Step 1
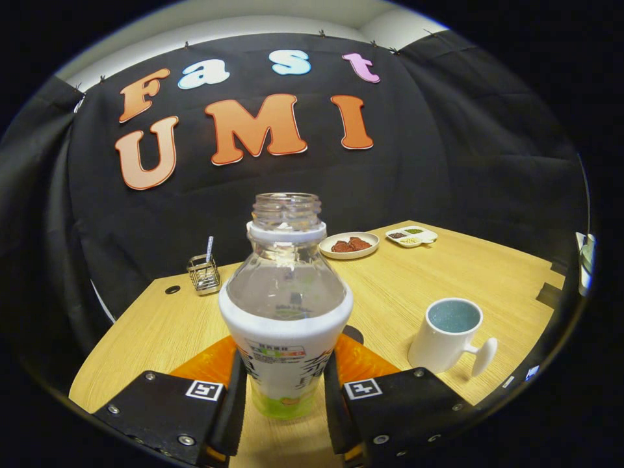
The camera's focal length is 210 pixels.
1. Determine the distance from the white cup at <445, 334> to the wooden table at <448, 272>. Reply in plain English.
The direct distance between the white cup at <445, 334> and the wooden table at <448, 272> works out to 0.330 m.
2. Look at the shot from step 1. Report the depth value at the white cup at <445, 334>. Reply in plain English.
The white cup at <445, 334> appears at a camera distance of 0.181 m.
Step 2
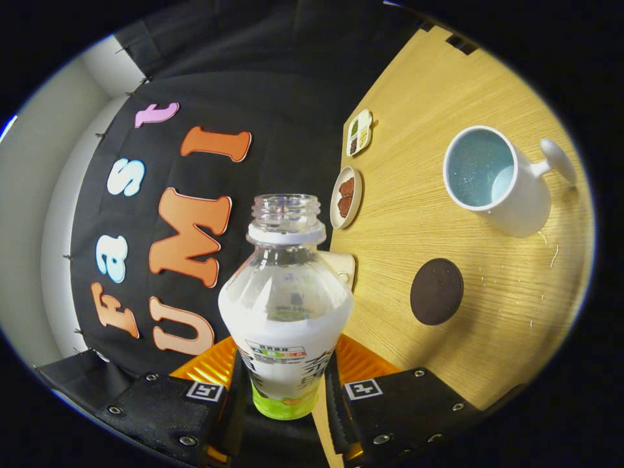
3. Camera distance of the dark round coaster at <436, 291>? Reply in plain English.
The camera is separated from the dark round coaster at <436, 291> by 0.255 m.
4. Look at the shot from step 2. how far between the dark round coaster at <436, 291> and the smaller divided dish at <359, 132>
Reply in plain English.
The straight-line distance between the dark round coaster at <436, 291> and the smaller divided dish at <359, 132> is 0.606 m.
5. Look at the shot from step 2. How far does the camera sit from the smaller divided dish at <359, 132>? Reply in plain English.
The smaller divided dish at <359, 132> has a depth from the camera of 0.630 m.
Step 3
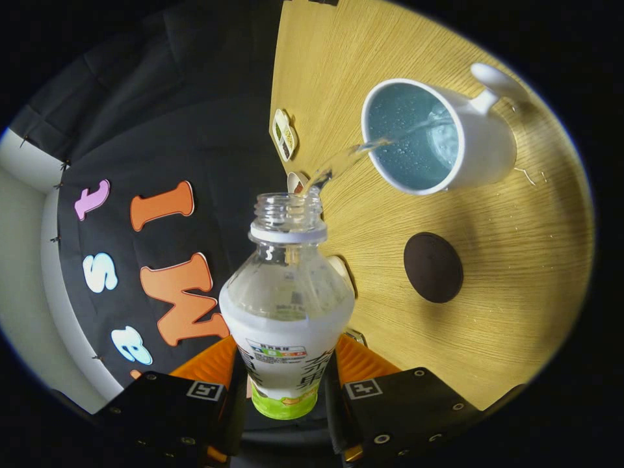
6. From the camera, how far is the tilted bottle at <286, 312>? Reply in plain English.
The range from the camera to the tilted bottle at <286, 312> is 0.073 m.
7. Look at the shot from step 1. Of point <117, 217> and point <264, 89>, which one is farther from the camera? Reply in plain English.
Comparing point <117, 217> and point <264, 89>, the more distant object is point <264, 89>.
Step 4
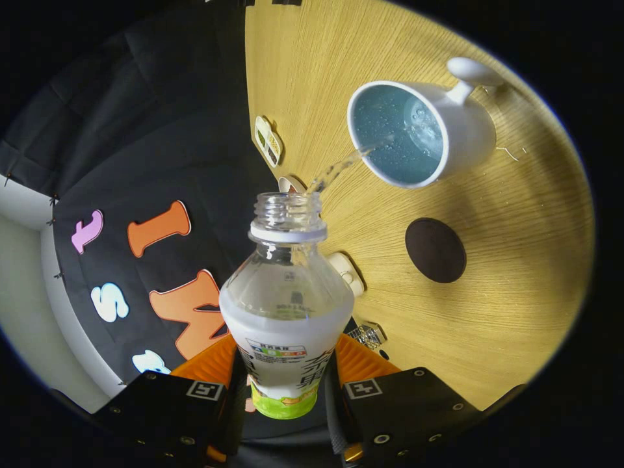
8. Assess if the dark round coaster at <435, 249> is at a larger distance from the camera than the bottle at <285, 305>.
Yes.
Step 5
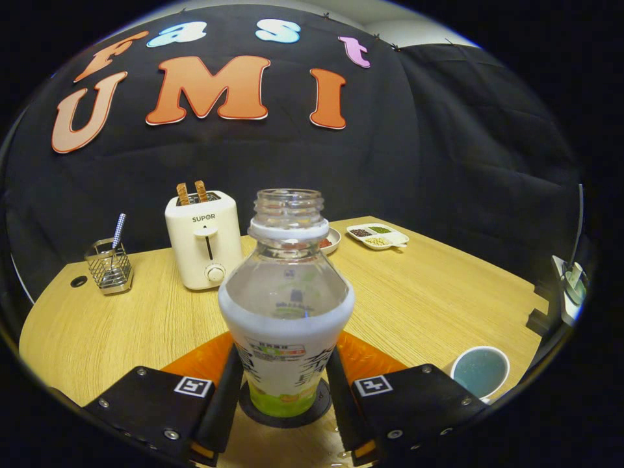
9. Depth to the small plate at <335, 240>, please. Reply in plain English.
As far as I can tell, the small plate at <335, 240> is 0.535 m from the camera.
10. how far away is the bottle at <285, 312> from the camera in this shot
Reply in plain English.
As far as I can tell, the bottle at <285, 312> is 0.073 m from the camera.
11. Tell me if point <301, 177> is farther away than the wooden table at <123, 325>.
Yes.
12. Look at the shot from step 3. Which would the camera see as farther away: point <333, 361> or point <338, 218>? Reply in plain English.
Out of point <333, 361> and point <338, 218>, the one further from the camera is point <338, 218>.
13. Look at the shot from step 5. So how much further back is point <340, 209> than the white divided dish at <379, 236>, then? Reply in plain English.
Behind the white divided dish at <379, 236>, at a greater camera distance, sits point <340, 209>, by 0.222 m.
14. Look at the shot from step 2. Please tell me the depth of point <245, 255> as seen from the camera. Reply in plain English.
Relative to the camera, point <245, 255> sits at a depth of 0.729 m.
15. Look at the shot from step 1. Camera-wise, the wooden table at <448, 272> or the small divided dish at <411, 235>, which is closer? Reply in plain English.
Looking at the wooden table at <448, 272> and the small divided dish at <411, 235>, the camera sits closer to the wooden table.
